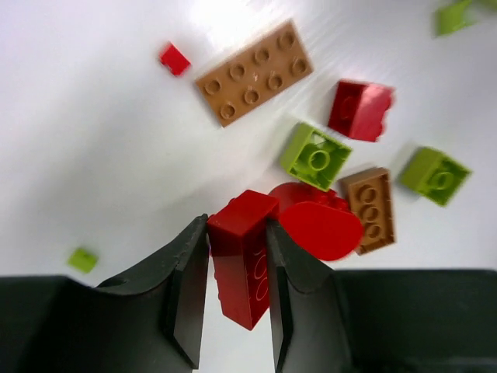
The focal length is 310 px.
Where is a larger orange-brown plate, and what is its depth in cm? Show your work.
Position in the image: (254, 72)
Endpoints: (208, 104), (302, 44)
Size in the image = √((302 - 208)² + (104 - 44)²) = 112 px
Actual size ≈ 6.3 cm
Depth = focal length · actual size / size in the image = 310 · 6.3 / 112 = 17.4 cm
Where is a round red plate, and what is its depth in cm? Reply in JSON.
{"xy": [320, 227], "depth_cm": 19.5}
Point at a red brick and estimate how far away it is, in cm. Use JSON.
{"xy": [242, 260], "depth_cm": 12.8}
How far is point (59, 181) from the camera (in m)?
0.184
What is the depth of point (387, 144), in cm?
21.5
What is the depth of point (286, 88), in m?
0.179
